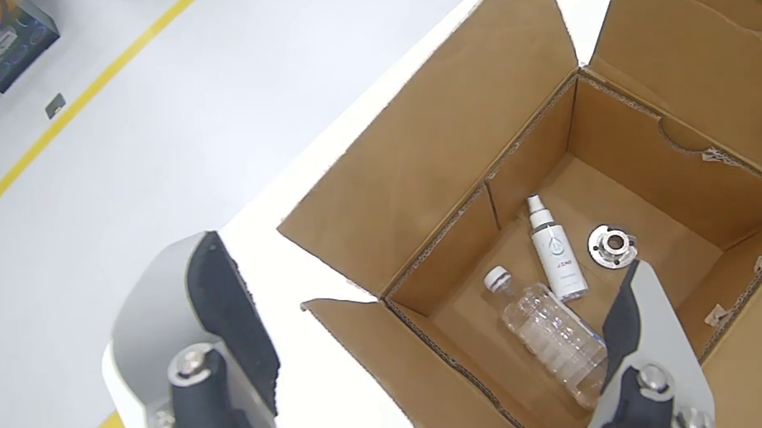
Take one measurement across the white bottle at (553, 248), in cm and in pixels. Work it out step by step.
Actual size: about 13.5 cm
Edges: (532, 196), (574, 299)
Size in the image = sqrt((574 - 532)^2 + (299 - 196)^2) = 111 px
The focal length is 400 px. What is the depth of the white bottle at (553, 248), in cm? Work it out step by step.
Distance from the camera = focal length * actual size / size in the image = 400 * 13.5 / 111 = 48.6 cm
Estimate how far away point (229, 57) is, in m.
1.659
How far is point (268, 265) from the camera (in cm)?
59.2
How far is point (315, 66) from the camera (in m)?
1.537
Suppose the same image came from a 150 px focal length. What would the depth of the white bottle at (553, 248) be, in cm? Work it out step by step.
Distance from the camera = focal length * actual size / size in the image = 150 * 13.5 / 111 = 18.2 cm
